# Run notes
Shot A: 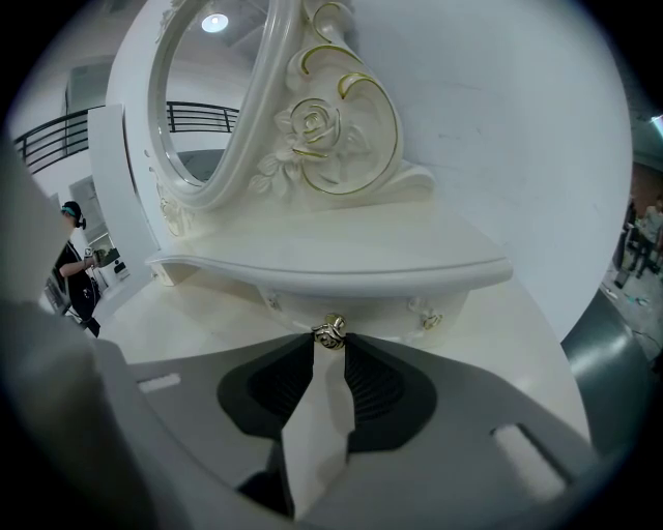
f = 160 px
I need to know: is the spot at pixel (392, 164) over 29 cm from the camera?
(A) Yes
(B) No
B
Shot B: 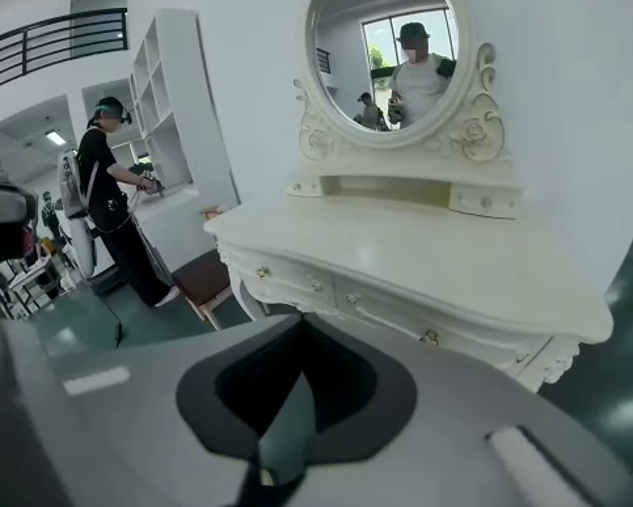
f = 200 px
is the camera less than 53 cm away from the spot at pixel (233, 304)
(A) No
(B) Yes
A
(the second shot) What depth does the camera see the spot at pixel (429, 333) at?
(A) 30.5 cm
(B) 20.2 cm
A
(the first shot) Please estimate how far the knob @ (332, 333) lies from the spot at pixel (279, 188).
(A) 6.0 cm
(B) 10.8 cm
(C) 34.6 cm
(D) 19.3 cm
D
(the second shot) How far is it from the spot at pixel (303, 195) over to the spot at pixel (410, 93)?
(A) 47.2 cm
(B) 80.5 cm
A
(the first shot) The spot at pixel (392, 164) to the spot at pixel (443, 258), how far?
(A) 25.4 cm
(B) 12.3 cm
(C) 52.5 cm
B
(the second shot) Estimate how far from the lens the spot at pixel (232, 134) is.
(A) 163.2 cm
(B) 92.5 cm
B
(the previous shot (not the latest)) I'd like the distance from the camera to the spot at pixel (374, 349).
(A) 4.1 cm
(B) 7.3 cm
B
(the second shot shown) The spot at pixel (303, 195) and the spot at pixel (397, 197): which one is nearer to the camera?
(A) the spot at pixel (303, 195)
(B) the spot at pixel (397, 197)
B
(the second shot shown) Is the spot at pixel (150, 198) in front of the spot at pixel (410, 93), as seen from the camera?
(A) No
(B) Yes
A
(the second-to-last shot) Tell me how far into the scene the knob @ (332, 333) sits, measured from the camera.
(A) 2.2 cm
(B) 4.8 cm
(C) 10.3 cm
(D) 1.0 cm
C
